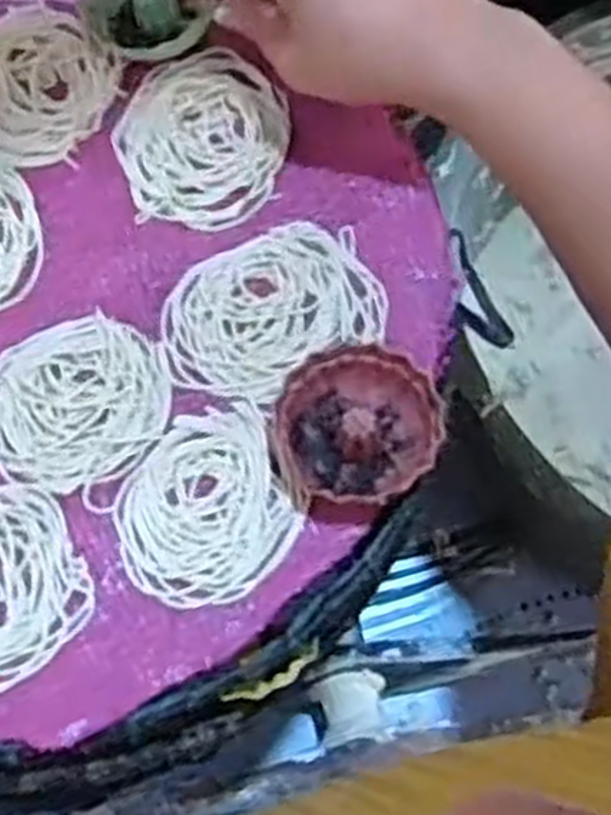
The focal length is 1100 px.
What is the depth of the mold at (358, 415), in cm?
40.7
